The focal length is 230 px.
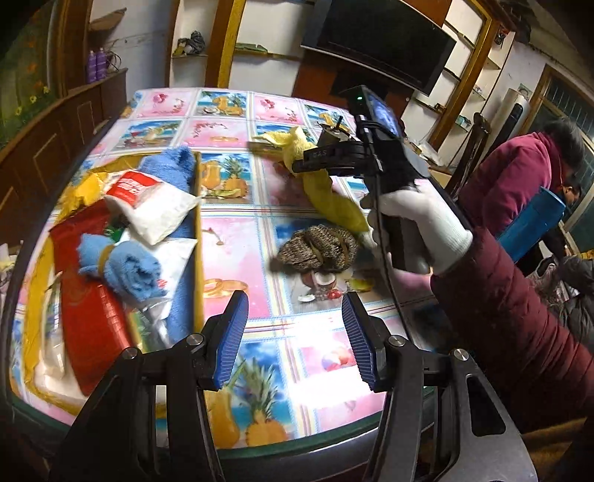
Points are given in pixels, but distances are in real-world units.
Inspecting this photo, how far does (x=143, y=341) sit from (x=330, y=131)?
0.408 m

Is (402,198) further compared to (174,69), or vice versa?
(174,69)

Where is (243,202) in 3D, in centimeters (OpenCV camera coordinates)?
(-6.6, -5.1, 28.8)

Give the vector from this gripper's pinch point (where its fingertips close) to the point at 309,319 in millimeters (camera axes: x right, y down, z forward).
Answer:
(14, 39, 81)

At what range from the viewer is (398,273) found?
0.278 m

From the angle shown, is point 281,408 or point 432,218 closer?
point 281,408

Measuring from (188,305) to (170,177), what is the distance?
0.457 feet

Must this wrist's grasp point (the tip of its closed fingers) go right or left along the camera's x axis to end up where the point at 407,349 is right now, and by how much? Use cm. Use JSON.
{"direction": "right", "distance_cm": 4.1}

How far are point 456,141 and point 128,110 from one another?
2.832 m

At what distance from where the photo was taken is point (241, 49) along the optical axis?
3.508ft

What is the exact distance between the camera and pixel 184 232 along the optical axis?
0.192 metres

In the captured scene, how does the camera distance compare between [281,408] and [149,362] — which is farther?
[281,408]

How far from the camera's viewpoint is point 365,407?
16.2cm

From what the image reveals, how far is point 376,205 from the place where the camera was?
0.725 feet

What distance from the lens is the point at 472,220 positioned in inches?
26.15

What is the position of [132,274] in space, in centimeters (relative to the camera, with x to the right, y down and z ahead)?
(-10.7, 2.1, 12.3)

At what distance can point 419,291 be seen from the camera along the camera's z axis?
268 millimetres

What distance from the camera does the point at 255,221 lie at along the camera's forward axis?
0.272 meters

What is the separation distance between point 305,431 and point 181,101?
652 millimetres

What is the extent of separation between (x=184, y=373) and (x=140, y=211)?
0.521ft

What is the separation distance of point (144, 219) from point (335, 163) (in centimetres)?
19.2

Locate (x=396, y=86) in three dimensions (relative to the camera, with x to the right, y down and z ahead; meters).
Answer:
(0.871, -1.333, 1.481)

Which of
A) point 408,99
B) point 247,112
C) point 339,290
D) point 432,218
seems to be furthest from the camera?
point 408,99

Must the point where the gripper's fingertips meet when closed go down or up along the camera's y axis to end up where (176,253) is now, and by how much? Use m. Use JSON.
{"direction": "up", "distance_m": 0.026}

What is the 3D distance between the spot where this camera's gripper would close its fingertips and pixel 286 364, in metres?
0.085

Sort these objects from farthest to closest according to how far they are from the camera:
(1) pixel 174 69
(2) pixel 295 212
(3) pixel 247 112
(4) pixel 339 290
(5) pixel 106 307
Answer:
(1) pixel 174 69 > (3) pixel 247 112 > (2) pixel 295 212 > (4) pixel 339 290 > (5) pixel 106 307

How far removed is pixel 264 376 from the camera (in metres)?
0.166
